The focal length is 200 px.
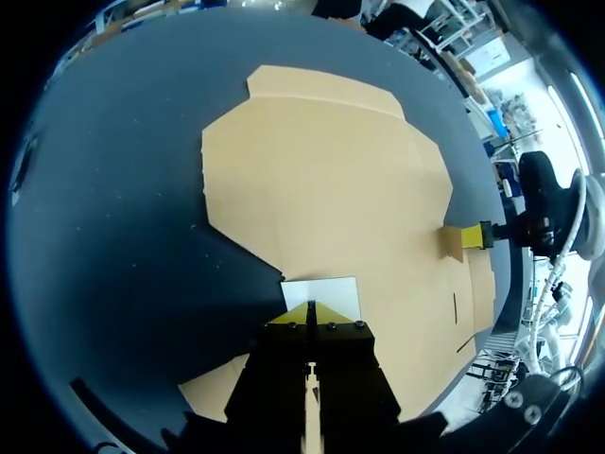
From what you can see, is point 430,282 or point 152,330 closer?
point 152,330

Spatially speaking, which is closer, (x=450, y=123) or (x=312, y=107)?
(x=312, y=107)

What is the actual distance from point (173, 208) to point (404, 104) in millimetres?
295

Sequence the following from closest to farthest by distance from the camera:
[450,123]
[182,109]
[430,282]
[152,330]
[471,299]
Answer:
[152,330] < [182,109] < [430,282] < [471,299] < [450,123]

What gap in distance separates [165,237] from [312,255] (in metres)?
0.094

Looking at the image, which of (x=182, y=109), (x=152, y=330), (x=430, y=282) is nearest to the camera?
(x=152, y=330)

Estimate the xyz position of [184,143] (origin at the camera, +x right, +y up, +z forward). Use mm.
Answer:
(-86, 62, 106)

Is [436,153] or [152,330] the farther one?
[436,153]

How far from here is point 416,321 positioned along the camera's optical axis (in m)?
0.161

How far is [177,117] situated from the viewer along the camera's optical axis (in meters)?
0.104

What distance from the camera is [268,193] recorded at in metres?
0.124

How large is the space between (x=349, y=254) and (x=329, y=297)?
0.034 metres

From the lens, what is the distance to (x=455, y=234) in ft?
0.584

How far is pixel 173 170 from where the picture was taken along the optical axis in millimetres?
101

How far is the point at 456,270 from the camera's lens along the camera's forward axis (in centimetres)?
19.9

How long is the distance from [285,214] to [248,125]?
2.87 inches

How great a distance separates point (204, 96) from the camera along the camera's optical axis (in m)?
0.114

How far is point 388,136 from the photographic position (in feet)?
0.598

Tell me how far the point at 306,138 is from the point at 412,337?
203 mm

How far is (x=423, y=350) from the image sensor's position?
161 millimetres

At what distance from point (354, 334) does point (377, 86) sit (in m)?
0.276

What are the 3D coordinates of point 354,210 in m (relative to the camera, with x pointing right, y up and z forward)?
(0.034, 0.018, 0.148)

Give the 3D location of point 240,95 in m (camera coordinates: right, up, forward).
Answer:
(-0.057, 0.113, 0.126)
